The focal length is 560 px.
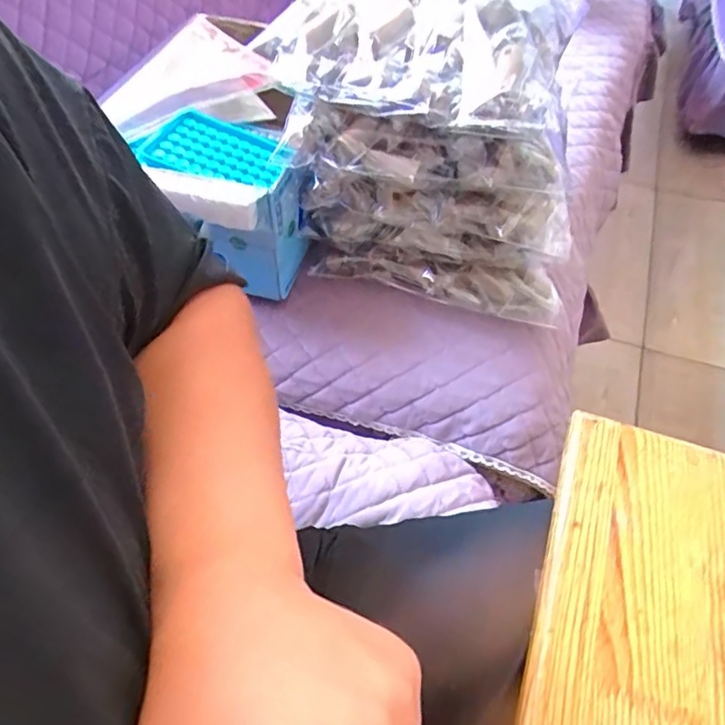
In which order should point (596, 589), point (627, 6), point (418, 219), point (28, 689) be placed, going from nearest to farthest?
point (28, 689), point (596, 589), point (418, 219), point (627, 6)

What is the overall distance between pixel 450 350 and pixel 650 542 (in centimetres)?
27.4

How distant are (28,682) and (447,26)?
52.4cm

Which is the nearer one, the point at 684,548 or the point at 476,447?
the point at 684,548

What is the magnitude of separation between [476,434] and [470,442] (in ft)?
0.034

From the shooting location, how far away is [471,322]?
57.4 centimetres

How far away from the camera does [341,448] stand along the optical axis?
0.550 meters

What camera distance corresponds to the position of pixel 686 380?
1.134m

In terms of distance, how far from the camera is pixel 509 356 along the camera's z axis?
1.887 feet

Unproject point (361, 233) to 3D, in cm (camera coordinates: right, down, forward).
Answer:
(-0.1, -13.0, 57.0)

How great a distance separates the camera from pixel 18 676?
0.519ft

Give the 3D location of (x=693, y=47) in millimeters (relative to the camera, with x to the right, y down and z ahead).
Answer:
(1272, -1211, 2168)

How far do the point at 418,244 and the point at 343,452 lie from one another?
21.9 cm

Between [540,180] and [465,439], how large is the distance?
0.259 meters

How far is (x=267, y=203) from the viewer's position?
1.626 feet

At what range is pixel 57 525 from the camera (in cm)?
17.0

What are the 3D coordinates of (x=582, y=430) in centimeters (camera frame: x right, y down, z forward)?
(15.1, 4.6, 38.6)

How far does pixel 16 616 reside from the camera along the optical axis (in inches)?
6.25

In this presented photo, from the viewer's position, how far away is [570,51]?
0.993 meters

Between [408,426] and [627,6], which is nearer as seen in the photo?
[408,426]

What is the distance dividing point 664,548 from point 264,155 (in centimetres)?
46.7

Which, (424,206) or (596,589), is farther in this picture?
(424,206)

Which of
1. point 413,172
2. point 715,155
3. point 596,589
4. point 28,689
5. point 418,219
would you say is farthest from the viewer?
point 715,155
